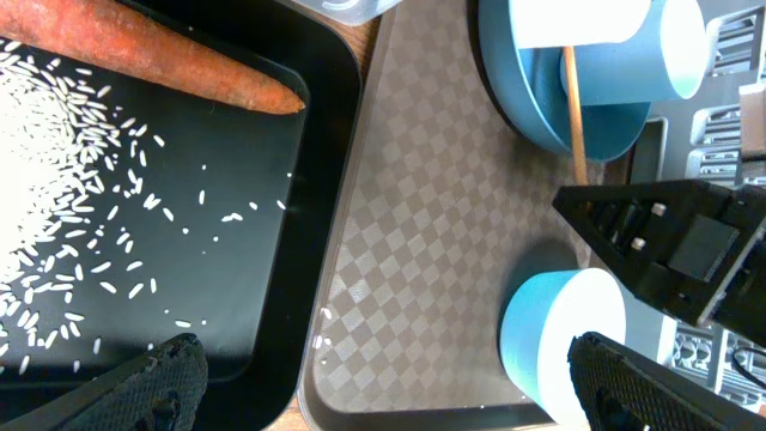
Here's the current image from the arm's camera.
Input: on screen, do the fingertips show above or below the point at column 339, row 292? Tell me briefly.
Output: The fingertips appear below the point at column 339, row 292 in the photo.
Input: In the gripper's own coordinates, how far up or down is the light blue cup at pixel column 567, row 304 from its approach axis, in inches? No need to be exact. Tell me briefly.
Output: Move 4 in down.
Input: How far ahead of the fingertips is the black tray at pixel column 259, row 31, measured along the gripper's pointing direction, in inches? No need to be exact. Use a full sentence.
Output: The approach-axis offset between the TCP and the black tray at pixel column 259, row 31 is 5 in.
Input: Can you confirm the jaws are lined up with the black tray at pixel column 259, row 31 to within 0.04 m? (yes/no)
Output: No
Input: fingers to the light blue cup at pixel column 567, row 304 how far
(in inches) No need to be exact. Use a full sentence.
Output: From the fingertips, the distance to the light blue cup at pixel column 567, row 304 comes to 9 in.
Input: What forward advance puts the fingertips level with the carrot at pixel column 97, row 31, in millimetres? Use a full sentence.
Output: Ignoring sideways offset, the carrot at pixel column 97, row 31 is ahead of the fingertips along the gripper's axis by 86 mm.
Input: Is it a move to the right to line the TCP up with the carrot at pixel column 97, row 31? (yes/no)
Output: No
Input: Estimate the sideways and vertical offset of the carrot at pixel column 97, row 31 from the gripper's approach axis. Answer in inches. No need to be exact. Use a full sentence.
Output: It's 4 in left and 3 in up in the gripper's frame.
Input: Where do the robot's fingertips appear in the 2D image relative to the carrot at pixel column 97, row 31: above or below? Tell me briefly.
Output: In the 2D image, the robot's fingertips are below the carrot at pixel column 97, row 31.
